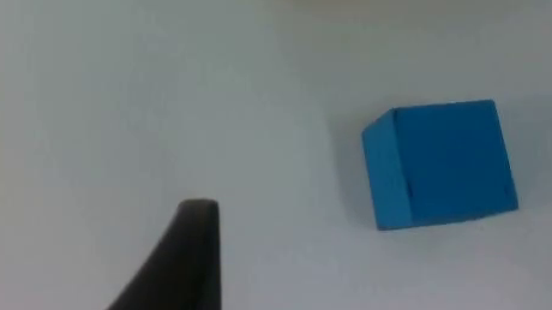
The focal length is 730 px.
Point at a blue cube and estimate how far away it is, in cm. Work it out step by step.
Location: (439, 161)
Edge pixels: (369, 175), (506, 152)
Size in the image = sqrt((506 - 369)^2 + (175 - 152)^2) = 139 px
Actual size: about 6.4 cm
Distance from the camera = focal length * actual size / size in the image = 730 * 6.4 / 139 = 33.6 cm
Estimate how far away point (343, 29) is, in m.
0.389
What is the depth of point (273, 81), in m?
0.375
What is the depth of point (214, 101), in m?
0.367
